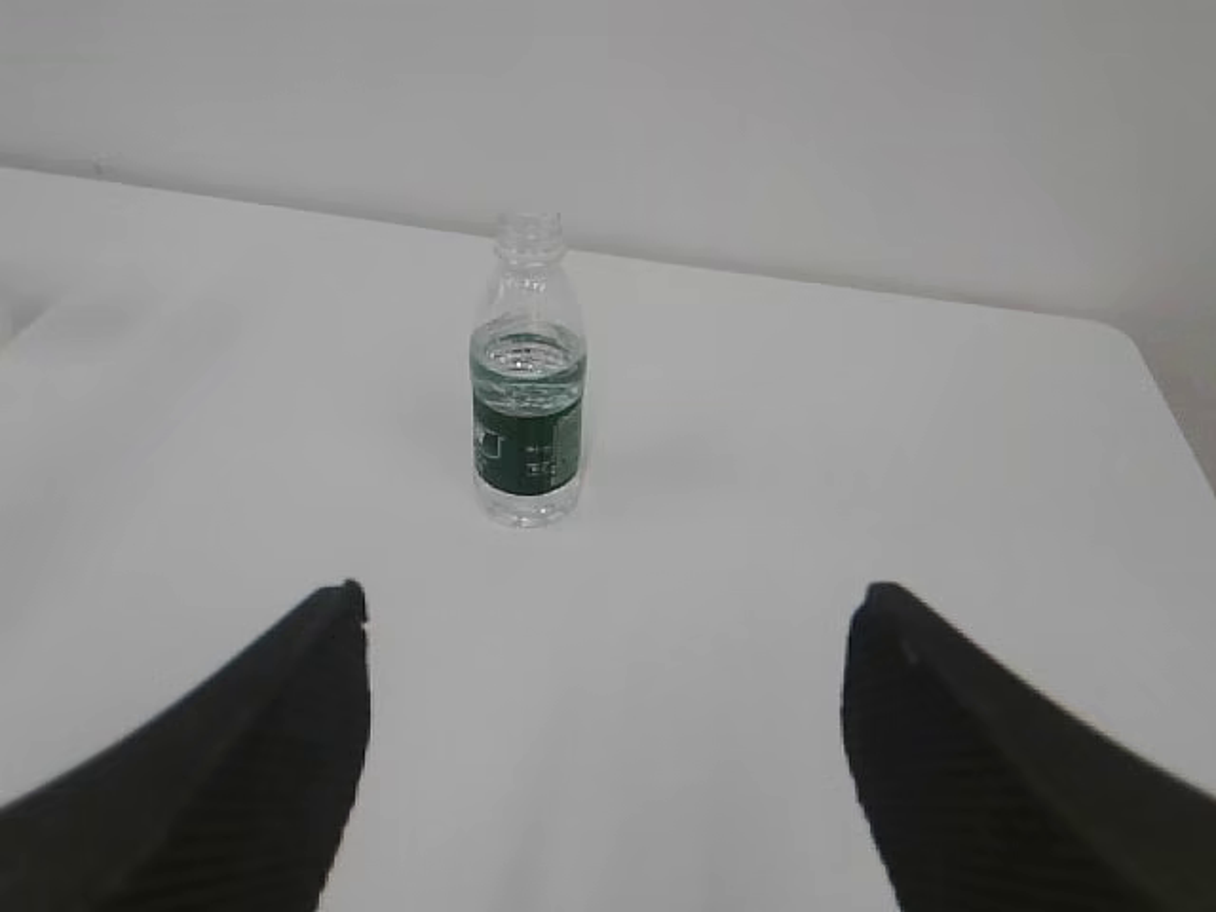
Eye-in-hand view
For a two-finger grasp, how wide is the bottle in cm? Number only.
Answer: 5.8
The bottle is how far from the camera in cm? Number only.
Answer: 45.5
